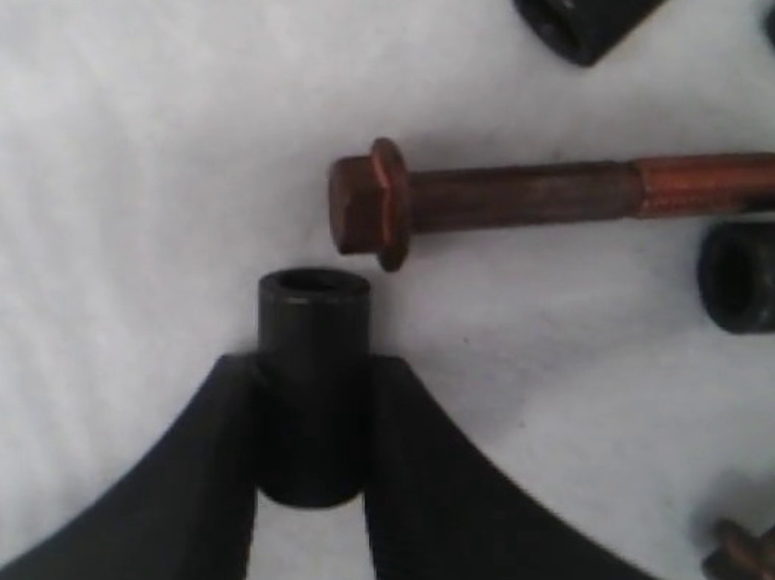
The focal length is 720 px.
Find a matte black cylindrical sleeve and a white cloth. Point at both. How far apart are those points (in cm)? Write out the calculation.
Matte black cylindrical sleeve: at (314, 362), depth ≈ 10.3 cm
White cloth: at (103, 95), depth ≈ 10.9 cm
Difference across the image ≈ 5.0 cm
Depth difference = 10.9 - 10.3 = 0.6 cm
Total distance = √(difference across the image² + depth difference²) = √(5.0² + 0.6²) = 5.0 cm
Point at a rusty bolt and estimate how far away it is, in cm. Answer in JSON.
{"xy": [383, 204], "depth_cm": 9.5}
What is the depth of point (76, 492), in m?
0.12
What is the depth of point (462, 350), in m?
0.12
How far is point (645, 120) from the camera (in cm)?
11.6
